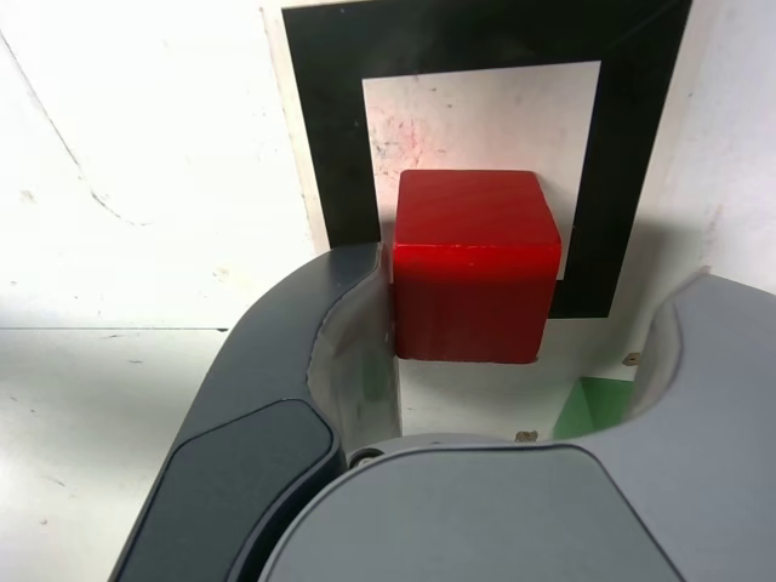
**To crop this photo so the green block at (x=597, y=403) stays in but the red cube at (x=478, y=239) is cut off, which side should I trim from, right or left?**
left

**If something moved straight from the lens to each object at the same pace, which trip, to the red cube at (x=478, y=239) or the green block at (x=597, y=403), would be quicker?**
the red cube

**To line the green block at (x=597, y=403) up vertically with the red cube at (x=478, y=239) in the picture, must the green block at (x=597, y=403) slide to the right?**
no

